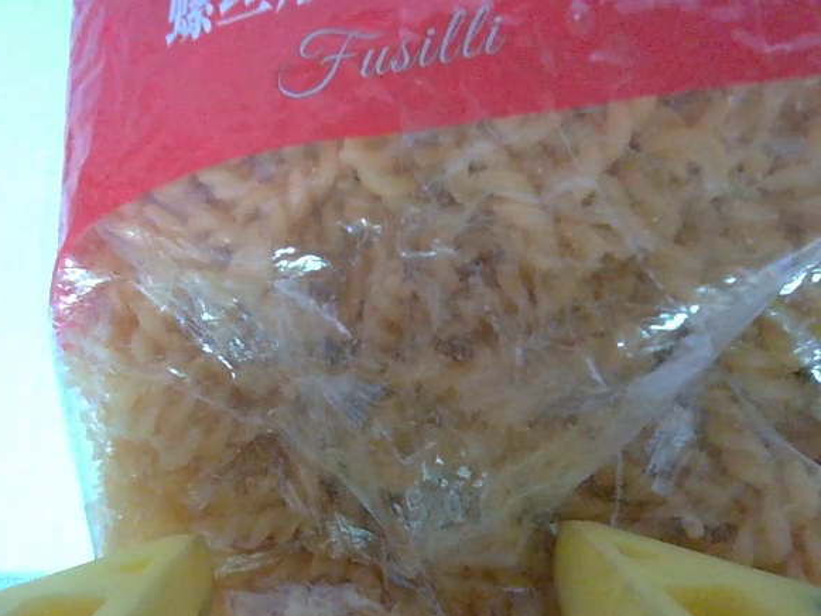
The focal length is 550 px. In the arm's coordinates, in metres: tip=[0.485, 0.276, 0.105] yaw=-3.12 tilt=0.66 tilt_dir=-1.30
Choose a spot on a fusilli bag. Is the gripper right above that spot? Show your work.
Fusilli bag: at (430, 281)
Where the gripper would land: (383, 555)
Offset right in the image ~ 0.011 m
Offset up in the image ~ 0.044 m
Image right, in the arm's axes = (cos(yaw), sin(yaw)) = (cos(-3.12), sin(-3.12)) = (-1.000, -0.022)
Image up, in the arm's axes = (-sin(yaw), cos(yaw)) = (0.022, -1.000)
Move = offset right * image right + offset up * image up = 0.011 * (-1.000, -0.022) + 0.044 * (0.022, -1.000) = (-0.010, -0.044) m
New position = tip + move = (0.485, 0.276) + (-0.010, -0.044) = (0.475, 0.232) m
Length of the move = sqrt((-0.010)**2 + (-0.044)**2) = 0.045 m
Lined up (within 0.02 m)? 0.045 >= 0.02, so no
